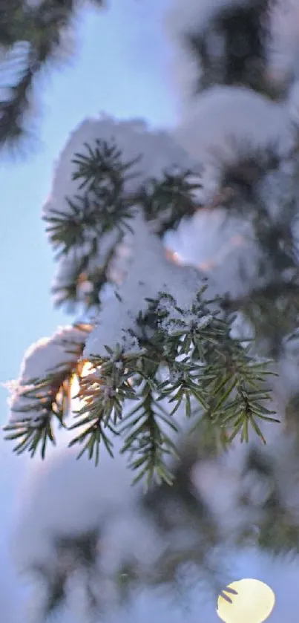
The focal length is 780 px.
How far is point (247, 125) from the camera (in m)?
0.76
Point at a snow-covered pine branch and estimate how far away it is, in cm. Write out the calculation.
Location: (45, 388)
Edges: (18, 452), (70, 326)
Size in pixels = √((70 - 18)² + (452 - 326)²) = 136 px
Real size ≈ 9.9 cm
Distance = focal length × real size / size in pixels = 780 × 9.9 / 136 = 56.8 cm
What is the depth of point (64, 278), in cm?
78.4
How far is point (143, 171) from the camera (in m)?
0.72
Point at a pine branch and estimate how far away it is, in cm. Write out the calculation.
Location: (185, 387)
Edges: (72, 428), (248, 353)
Size in pixels = √((248 - 72)² + (428 - 353)²) = 191 px
Real size ≈ 12.5 cm
Distance = focal length × real size / size in pixels = 780 × 12.5 / 191 = 51.0 cm
